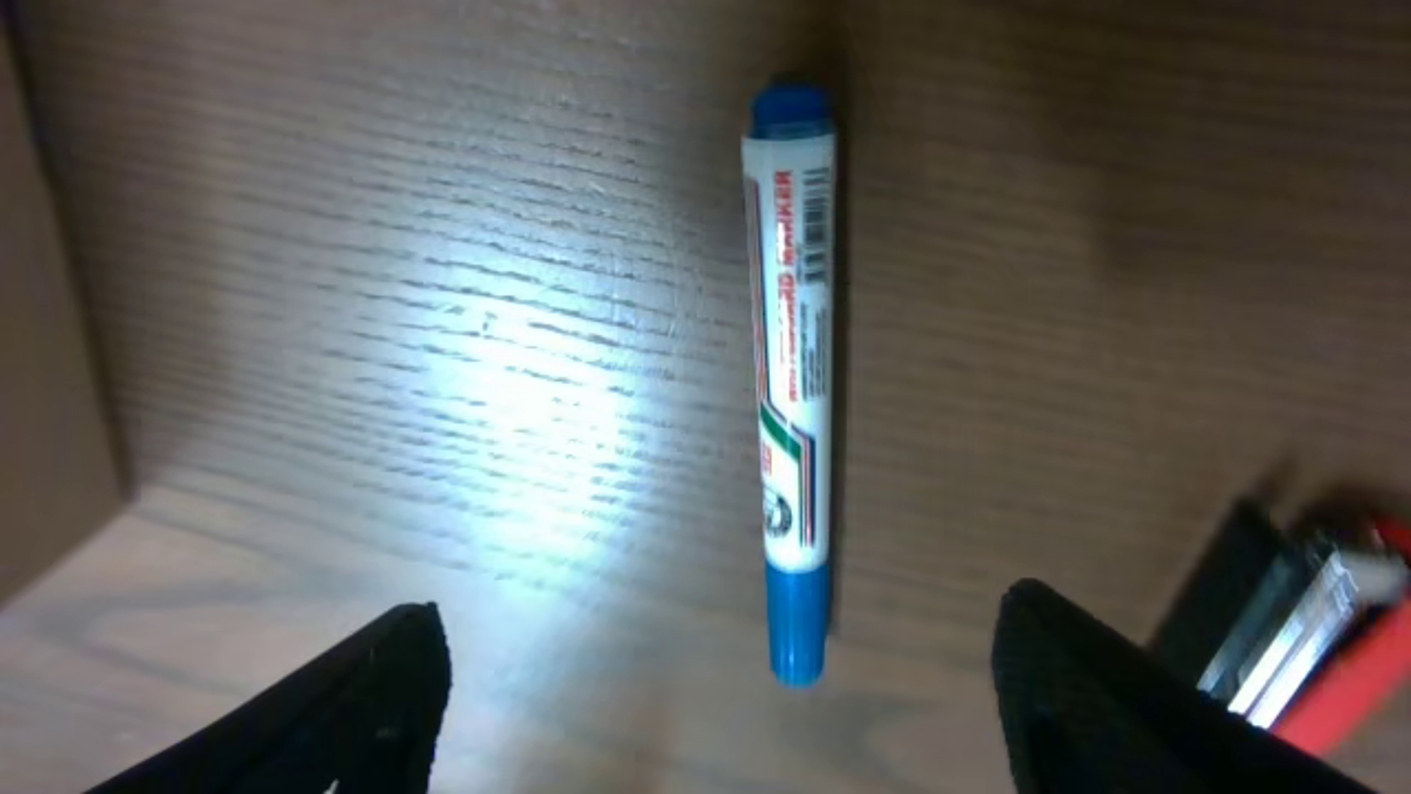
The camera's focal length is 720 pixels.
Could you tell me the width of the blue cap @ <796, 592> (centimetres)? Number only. 1.4
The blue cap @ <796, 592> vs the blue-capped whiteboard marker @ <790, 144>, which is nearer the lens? blue-capped whiteboard marker
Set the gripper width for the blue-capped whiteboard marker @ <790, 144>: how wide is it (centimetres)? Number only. 1.4
